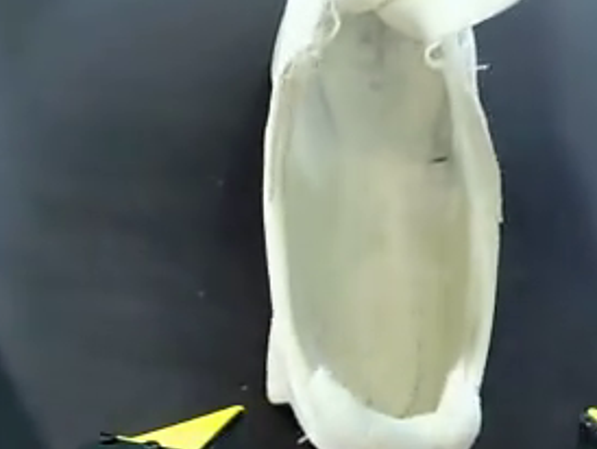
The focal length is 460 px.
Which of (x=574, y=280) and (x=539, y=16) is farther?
(x=539, y=16)

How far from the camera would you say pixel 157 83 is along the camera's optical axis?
0.26m

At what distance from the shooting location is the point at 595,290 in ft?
0.72

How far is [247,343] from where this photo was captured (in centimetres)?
22.6

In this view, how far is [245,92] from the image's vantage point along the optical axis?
258mm

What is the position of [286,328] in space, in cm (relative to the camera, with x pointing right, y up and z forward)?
(-0.4, -3.1, 13.9)

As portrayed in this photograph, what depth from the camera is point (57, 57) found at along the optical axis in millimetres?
276

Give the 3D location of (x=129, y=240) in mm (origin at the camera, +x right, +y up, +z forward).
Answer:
(-94, -8, 242)

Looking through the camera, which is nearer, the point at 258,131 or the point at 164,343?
the point at 164,343

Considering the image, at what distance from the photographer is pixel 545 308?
0.719 ft

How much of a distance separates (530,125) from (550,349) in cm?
13.3

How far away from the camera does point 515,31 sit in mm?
261

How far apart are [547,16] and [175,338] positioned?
1.022 feet

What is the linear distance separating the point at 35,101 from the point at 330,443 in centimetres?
28.1

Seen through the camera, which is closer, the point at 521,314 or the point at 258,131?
the point at 521,314

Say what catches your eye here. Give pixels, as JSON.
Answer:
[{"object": "shoe", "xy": [378, 208]}]

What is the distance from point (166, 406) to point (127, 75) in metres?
0.19

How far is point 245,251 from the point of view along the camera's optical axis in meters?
0.24
